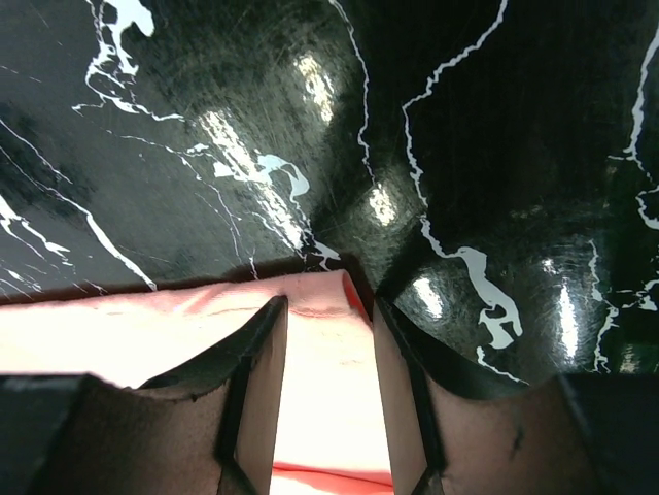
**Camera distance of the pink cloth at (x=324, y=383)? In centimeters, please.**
Looks like 20.0 cm.

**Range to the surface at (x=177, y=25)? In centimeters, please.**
Estimated at 9.7 cm.

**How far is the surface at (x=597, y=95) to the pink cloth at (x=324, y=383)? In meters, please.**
Approximately 0.164 m.

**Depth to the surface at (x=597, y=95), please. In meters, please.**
The surface at (x=597, y=95) sits about 0.083 m away.

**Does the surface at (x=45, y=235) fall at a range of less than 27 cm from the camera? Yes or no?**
yes

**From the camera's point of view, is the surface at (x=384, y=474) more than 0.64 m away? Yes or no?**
no

